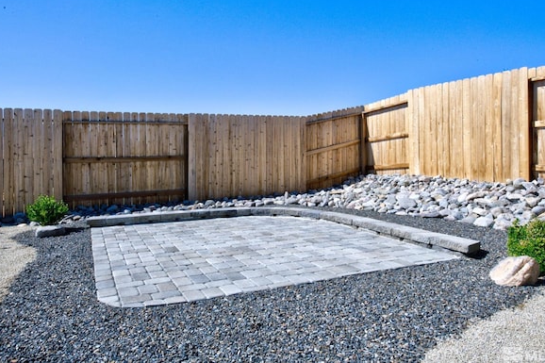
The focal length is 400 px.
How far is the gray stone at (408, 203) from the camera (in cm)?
731.6
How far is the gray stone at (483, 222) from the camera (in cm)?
580.7
